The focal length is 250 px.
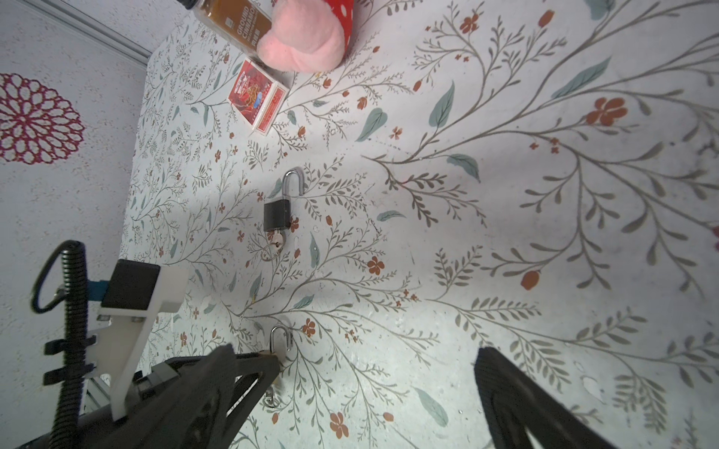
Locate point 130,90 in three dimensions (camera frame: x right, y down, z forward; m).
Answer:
(-0.600, -0.316, 0.663)

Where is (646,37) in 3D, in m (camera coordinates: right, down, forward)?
(0.151, -0.089, 0.131)

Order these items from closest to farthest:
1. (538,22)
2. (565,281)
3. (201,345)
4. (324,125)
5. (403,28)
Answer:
(565,281), (538,22), (403,28), (324,125), (201,345)

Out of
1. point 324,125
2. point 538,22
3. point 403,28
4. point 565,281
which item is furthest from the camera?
point 324,125

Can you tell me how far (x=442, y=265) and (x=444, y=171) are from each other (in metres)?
0.063

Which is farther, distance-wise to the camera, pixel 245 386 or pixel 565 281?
pixel 245 386

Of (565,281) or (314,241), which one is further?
(314,241)

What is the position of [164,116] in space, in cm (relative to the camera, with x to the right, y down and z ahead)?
(-39.5, -19.5, 51.4)

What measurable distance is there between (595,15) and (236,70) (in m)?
0.401

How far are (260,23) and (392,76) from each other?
178 millimetres

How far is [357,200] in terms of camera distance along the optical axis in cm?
21.9

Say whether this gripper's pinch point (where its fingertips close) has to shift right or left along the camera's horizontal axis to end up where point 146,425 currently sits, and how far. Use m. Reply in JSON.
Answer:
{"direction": "left", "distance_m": 0.049}

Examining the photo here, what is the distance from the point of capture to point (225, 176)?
1.141 ft

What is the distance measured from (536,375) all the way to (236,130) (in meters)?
0.392

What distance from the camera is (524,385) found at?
73 mm

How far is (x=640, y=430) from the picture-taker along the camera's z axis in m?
0.115

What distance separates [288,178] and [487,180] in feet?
0.640

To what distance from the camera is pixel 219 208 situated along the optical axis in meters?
0.346

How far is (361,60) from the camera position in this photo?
0.777 feet

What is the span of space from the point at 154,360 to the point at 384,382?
416 mm

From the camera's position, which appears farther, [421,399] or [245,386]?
[245,386]

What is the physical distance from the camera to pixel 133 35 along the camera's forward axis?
24.73 inches

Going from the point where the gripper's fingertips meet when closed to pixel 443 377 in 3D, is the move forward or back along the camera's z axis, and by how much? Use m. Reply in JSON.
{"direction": "forward", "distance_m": 0.069}

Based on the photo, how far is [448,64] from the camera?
0.189m

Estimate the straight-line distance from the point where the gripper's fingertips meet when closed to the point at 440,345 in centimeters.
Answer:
9.6

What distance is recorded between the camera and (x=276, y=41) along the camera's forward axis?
0.227 metres

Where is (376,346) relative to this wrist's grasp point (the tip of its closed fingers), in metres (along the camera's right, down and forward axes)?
(0.016, 0.041, 0.097)
